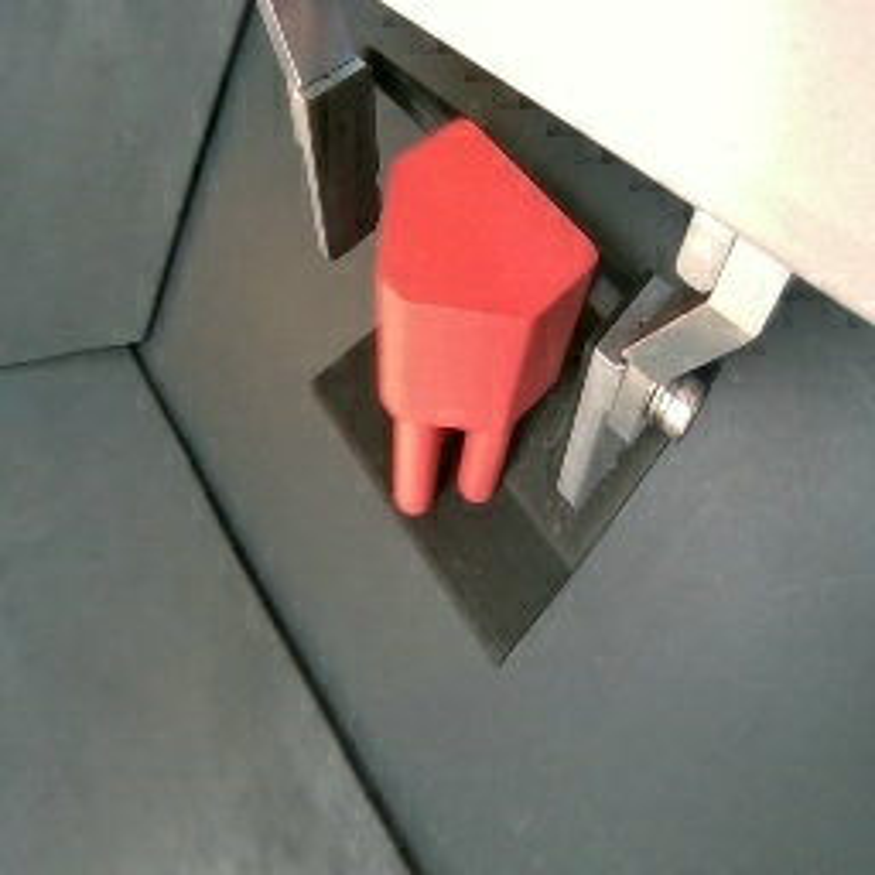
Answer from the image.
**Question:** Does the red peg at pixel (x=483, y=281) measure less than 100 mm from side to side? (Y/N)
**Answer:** Y

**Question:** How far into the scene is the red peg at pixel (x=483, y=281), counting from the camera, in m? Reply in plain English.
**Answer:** The camera sees the red peg at pixel (x=483, y=281) at a depth of 0.129 m.

